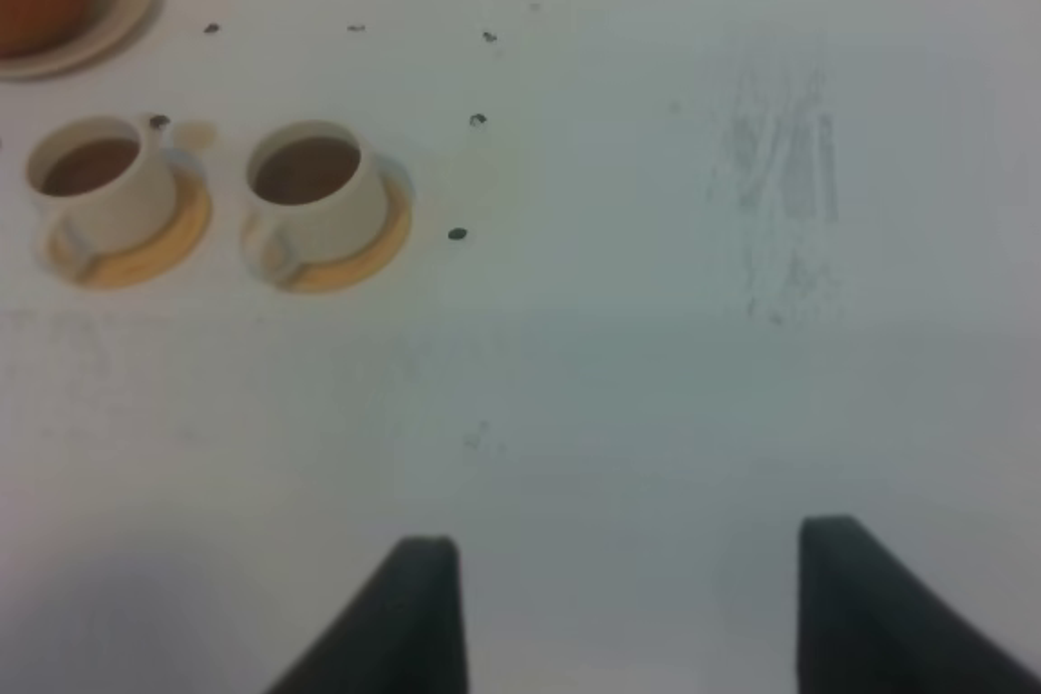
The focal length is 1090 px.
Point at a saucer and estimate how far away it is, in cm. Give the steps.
Position in the image: (147, 261)
Endpoints: (111, 288), (205, 186)
Size in the image = sqrt((205 - 111)^2 + (288 - 186)^2) = 139 px
Actual size: about 6.3 cm
Distance from the camera = focal length * actual size / size in the image = 1090 * 6.3 / 139 = 49.4 cm
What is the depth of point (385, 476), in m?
0.404
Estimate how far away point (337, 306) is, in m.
0.458
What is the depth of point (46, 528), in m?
0.404
